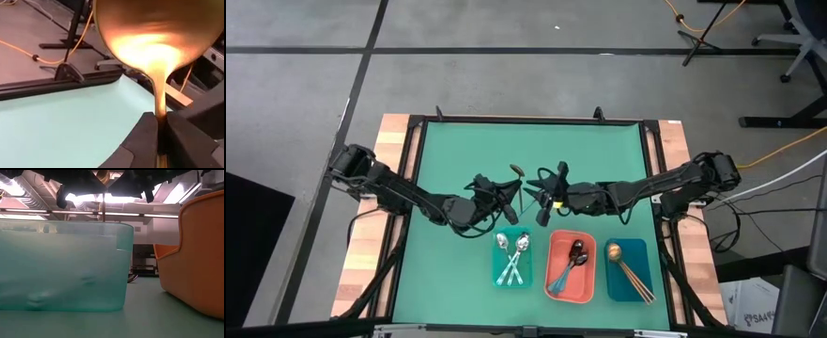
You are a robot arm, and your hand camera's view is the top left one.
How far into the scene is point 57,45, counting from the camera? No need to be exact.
Approximately 3.1 m.
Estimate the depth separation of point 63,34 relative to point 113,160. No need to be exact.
Approximately 3.5 m.
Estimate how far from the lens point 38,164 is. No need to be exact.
Approximately 0.4 m.
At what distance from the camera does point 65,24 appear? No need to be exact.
Approximately 4.0 m.
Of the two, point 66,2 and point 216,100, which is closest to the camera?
Point 216,100.
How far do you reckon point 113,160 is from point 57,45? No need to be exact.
Approximately 3.1 m.
